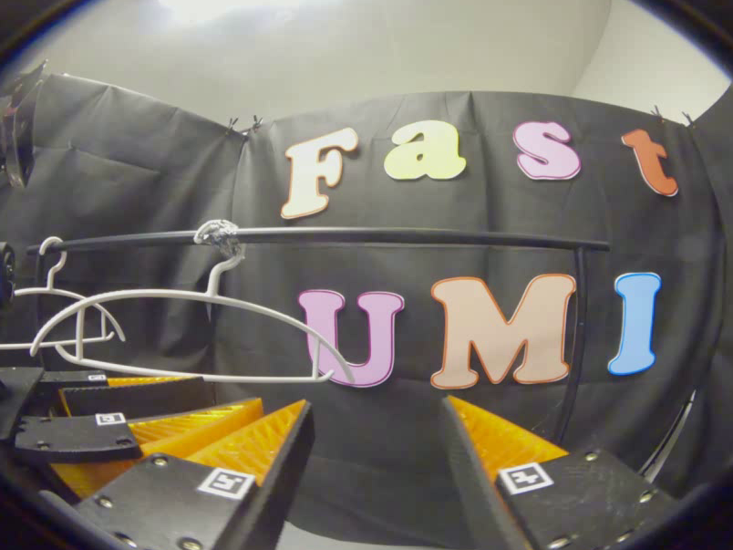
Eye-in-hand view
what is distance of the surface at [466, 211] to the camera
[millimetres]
667 mm

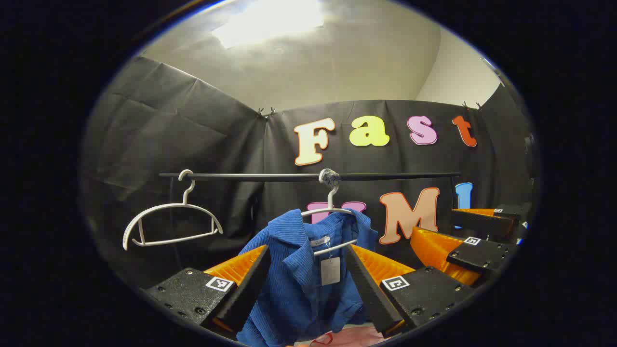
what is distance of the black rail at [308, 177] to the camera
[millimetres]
295 mm

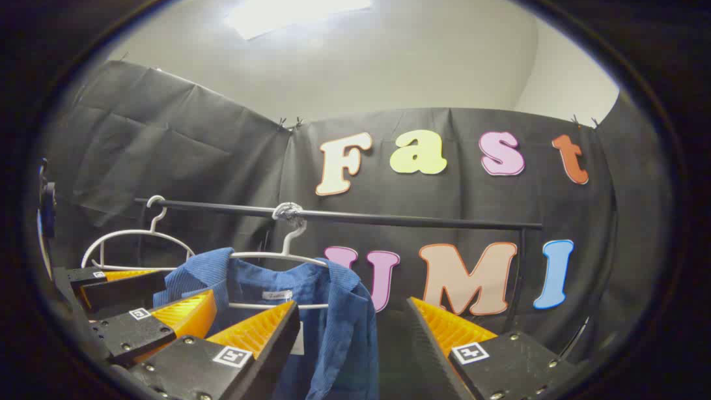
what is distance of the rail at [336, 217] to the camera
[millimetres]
330 mm

